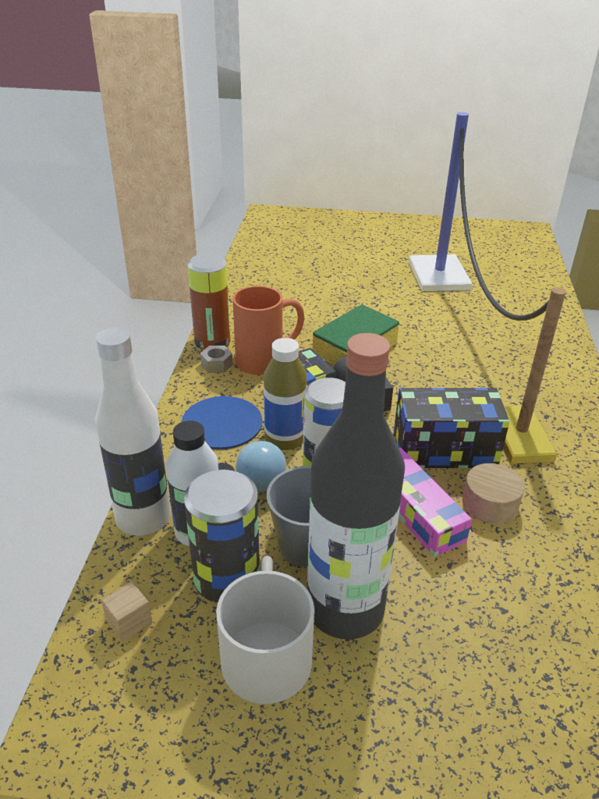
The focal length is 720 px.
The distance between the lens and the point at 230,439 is 880 millimeters.
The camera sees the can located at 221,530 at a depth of 626 millimeters.
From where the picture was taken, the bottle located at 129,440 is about 681 millimeters away.
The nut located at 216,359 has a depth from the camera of 989 millimeters.
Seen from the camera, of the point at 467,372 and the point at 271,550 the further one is the point at 467,372.
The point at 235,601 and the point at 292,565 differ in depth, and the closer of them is the point at 235,601.
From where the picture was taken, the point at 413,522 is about 760 millimeters away.
